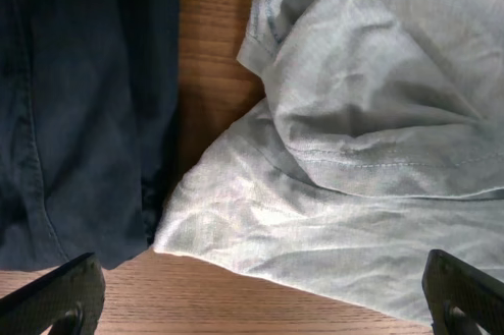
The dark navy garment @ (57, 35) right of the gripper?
No.
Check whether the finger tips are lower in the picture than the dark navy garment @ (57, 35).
Yes.
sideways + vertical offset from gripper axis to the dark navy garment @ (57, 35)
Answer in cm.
Move 7.9cm left and 5.7cm up.
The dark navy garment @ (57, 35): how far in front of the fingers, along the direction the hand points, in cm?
6.2cm forward.
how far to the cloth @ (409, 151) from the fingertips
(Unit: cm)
Distance is 10.3cm.
